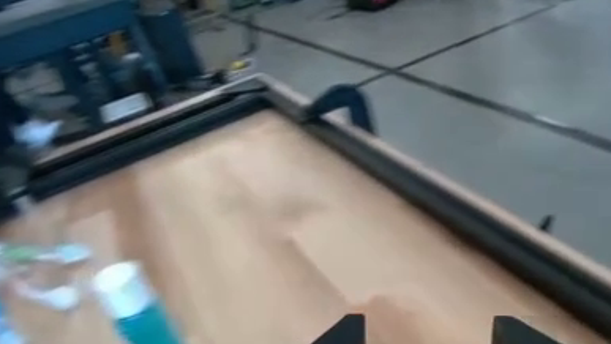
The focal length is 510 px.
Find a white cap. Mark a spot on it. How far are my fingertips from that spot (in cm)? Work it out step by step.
Where the fingertips would meet: pixel (430, 334), depth ~ 10.9 cm
White cap: pixel (122, 291), depth ~ 25.7 cm
Ahead = object depth - fingertip depth = 25.7 - 10.9 = 14.8 cm
Right of the fingertips ~ -14.1 cm
Down from the fingertips ~ 0.3 cm
Distance = sqrt(ahead**2 + right**2 + down**2) = sqrt(14.8**2 + (-14.1)**2 + 0.3**2) = 20.4 cm
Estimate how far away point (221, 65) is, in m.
4.159
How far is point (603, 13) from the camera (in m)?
3.290
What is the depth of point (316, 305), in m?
0.349
